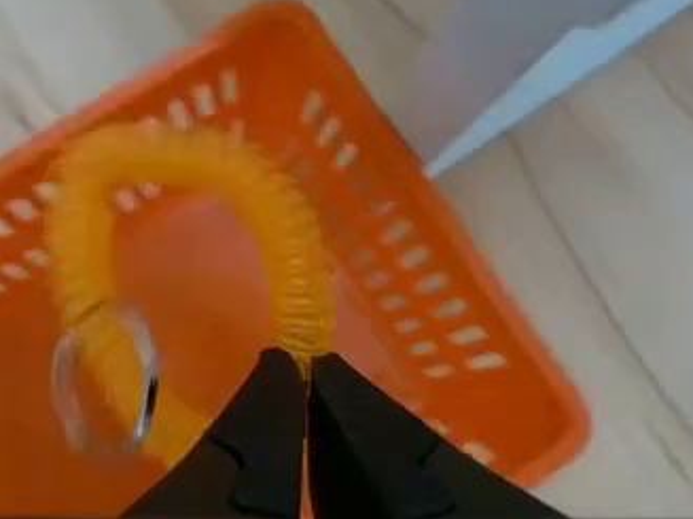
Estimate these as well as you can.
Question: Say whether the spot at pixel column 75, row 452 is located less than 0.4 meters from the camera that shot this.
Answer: yes

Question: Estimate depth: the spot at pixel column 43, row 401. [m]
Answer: roughly 0.180 meters

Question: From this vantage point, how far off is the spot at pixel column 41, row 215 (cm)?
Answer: roughly 15.2 centimeters

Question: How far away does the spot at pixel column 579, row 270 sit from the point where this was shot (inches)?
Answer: roughly 8.4 inches

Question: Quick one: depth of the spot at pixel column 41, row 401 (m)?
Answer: roughly 0.180 meters

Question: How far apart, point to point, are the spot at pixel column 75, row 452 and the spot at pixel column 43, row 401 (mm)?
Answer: roughly 17 millimeters

